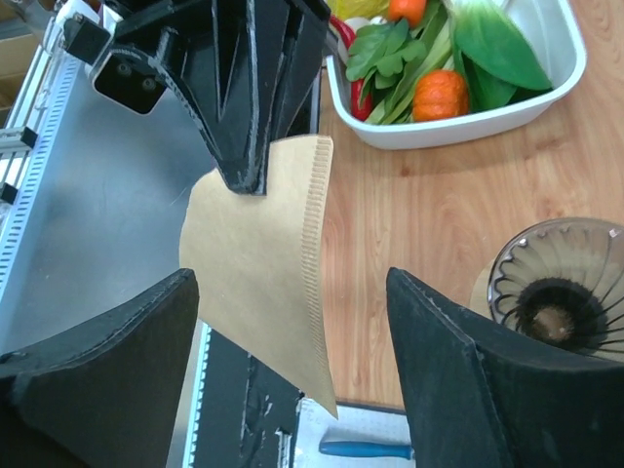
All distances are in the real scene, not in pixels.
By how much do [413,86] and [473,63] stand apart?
7.0 centimetres

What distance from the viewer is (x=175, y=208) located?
58.6 cm

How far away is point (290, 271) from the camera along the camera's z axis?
0.479 ft

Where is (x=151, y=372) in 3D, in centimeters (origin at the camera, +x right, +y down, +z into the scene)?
(-4.1, 3.5, 10.4)

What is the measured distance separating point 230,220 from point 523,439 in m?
0.12

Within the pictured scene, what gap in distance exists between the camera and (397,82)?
51.1cm

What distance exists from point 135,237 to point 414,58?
437 mm

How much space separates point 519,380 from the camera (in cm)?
6.4

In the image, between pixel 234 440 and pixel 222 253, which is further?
pixel 234 440

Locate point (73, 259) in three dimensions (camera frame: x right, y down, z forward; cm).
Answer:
(-35.0, 3.8, 59.4)

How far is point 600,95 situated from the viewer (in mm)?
518

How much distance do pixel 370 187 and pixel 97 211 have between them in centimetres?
41.0

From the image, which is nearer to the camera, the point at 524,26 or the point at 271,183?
the point at 271,183

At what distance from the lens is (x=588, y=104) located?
1.695 feet

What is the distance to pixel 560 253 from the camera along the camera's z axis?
29.1 centimetres

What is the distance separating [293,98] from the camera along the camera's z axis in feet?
0.54

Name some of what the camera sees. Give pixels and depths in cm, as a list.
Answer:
- translucent ribbed dripper [595, 283]: 29.6 cm
- filter [263, 263]: 15.6 cm

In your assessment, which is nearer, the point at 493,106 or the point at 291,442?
the point at 291,442
